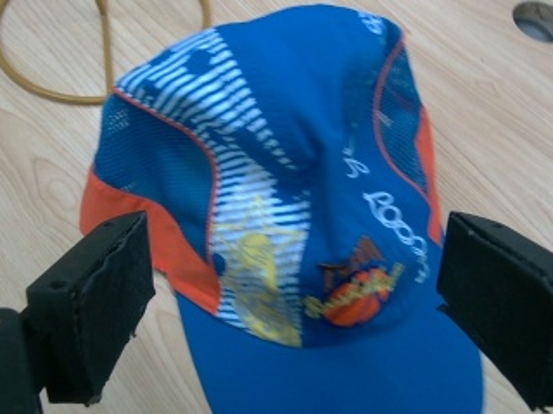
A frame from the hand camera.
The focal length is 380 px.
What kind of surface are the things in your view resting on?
A light wood-grain tabletop
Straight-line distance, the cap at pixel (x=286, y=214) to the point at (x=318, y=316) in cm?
Close to 4.5 centimetres.
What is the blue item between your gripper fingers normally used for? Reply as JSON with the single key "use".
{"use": "wearing on the head to shade it from the sun"}
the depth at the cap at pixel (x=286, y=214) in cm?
That's 14.5 centimetres.
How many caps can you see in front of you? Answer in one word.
One
